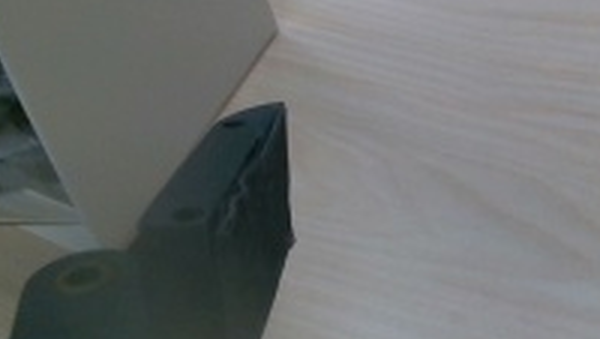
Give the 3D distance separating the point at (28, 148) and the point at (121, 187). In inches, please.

1.3 inches.

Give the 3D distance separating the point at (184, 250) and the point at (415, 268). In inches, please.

6.2 inches.

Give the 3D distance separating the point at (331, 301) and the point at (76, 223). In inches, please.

3.7 inches.

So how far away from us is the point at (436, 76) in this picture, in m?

0.264 meters.

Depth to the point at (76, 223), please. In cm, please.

24.4 centimeters.

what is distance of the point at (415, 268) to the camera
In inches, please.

8.7 inches.

